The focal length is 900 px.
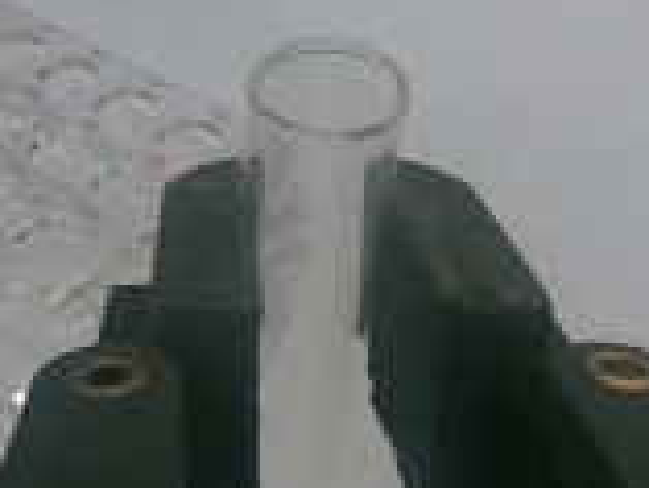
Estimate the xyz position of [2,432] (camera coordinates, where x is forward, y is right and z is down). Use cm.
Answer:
(24.9, -9.2, 5.4)

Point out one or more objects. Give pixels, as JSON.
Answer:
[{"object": "glass tube", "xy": [320, 237]}]

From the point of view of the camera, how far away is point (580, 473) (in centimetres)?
6.8

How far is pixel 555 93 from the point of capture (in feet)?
1.21

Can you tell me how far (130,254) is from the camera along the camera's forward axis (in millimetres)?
206

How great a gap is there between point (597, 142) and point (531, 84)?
4.1cm

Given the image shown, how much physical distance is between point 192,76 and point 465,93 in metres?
0.11

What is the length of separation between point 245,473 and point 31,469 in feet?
0.08

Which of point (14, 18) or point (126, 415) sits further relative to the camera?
point (14, 18)

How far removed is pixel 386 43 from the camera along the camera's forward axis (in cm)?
39.1

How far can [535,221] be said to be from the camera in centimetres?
31.5

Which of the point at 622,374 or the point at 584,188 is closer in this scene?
the point at 622,374

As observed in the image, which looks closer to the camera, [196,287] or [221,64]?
[196,287]

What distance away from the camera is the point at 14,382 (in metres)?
0.26

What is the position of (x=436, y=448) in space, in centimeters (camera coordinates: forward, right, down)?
(8.1, 1.0, 1.8)

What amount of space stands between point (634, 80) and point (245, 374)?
1.097 feet

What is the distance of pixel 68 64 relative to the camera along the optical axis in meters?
0.26

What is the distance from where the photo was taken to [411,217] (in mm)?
88
